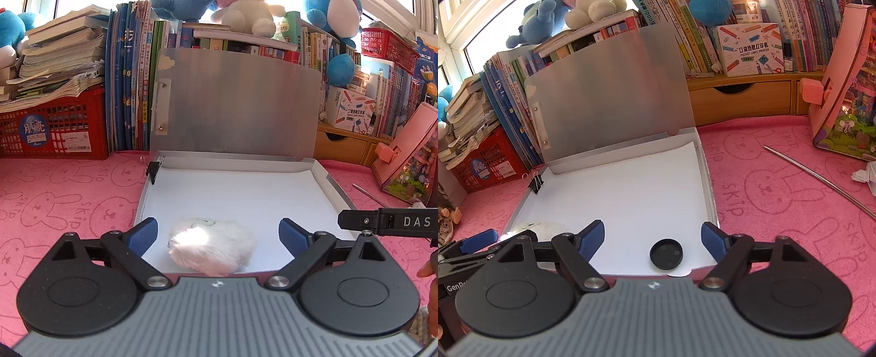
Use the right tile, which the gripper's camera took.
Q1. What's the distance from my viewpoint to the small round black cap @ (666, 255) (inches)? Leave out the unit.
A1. 7.5

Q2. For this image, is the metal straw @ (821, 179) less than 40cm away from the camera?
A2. Yes

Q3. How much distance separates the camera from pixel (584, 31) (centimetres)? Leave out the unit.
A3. 28.6

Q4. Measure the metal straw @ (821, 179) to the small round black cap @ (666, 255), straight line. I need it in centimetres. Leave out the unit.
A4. 22.1

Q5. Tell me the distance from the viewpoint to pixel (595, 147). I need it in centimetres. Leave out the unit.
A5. 36.8

